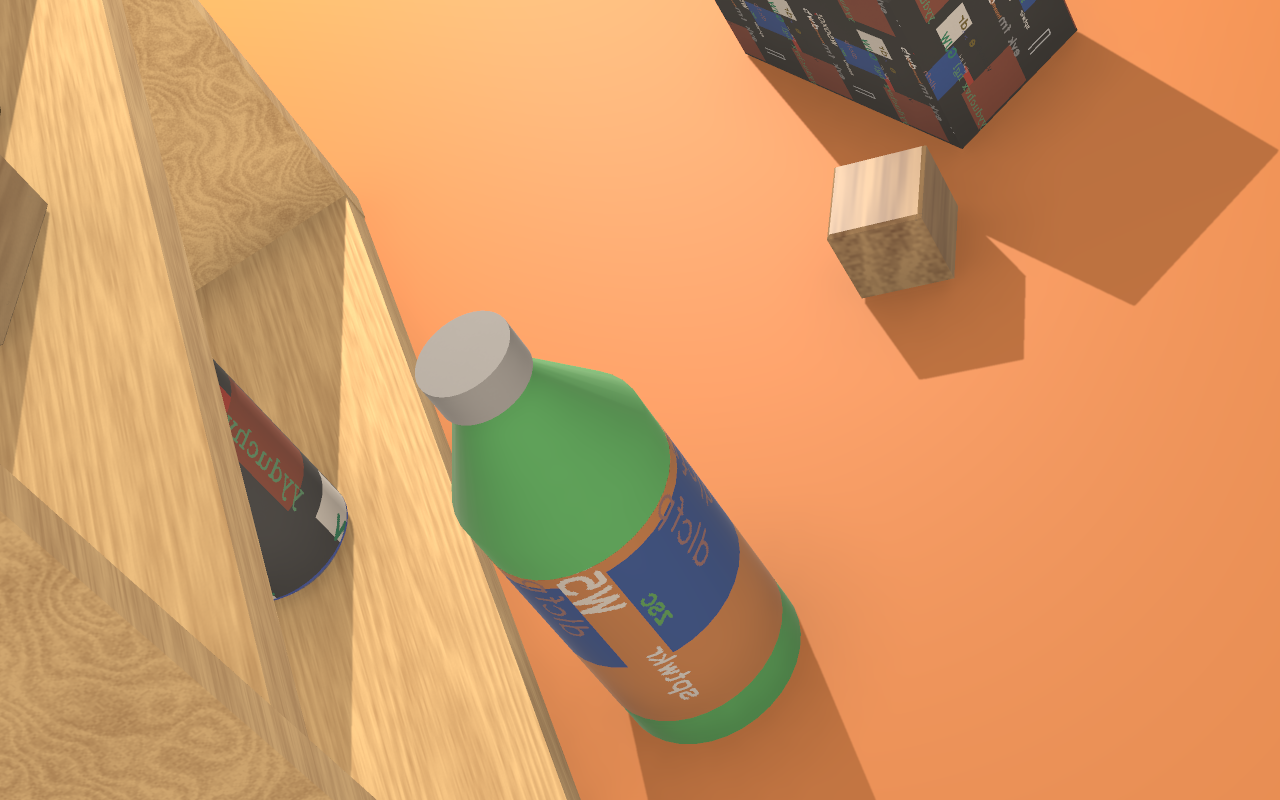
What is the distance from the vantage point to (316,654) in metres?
0.753

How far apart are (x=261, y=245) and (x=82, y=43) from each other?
0.238m

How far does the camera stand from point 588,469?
0.590m

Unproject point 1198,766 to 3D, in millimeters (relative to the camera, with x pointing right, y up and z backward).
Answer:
(155, -101, -588)

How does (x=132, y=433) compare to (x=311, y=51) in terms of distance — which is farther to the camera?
(x=311, y=51)

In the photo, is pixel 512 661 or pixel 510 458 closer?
pixel 510 458

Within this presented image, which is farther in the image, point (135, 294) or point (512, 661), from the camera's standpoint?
point (512, 661)

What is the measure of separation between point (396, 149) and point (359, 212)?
1.62 inches

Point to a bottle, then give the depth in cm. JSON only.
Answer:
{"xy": [609, 533], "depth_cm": 59.8}

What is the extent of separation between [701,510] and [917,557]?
88 millimetres

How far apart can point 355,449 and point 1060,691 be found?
1.005 feet

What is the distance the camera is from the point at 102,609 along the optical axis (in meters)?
0.410

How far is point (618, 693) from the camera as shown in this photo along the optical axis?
2.168ft

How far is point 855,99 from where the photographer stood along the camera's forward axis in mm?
824

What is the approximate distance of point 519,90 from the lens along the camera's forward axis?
93.6 centimetres

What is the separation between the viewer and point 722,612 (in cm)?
63.8

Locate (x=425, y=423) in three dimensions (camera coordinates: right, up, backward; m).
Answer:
(-0.081, -0.009, -0.803)

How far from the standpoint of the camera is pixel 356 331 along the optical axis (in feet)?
2.812
